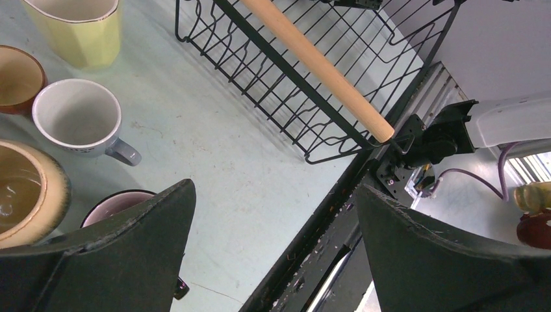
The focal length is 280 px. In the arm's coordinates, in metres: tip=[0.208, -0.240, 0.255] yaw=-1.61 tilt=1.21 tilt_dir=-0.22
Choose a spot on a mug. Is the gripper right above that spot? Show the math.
Mug: pixel (23, 81)
Going straight down, the gripper lands at: (194, 219)
Error right in the picture ≈ -0.190 m
Error up in the picture ≈ 0.131 m
Picture right, in the arm's axes = (cos(yaw), sin(yaw)) = (cos(-1.61), sin(-1.61)) = (-0.039, -0.999)
Picture up, in the arm's axes = (-sin(yaw), cos(yaw)) = (0.999, -0.039)
Move = error right * picture right + error up * picture up = -0.190 * (-0.039, -0.999) + 0.131 * (0.999, -0.039) = (0.138, 0.185) m
New position = tip + move = (0.208, -0.240) + (0.138, 0.185) = (0.346, -0.055) m
Distance to move = sqrt(0.138^2 + 0.185^2) = 0.231 m
Lined up (within 0.02 m)? 0.231 >= 0.02, so no
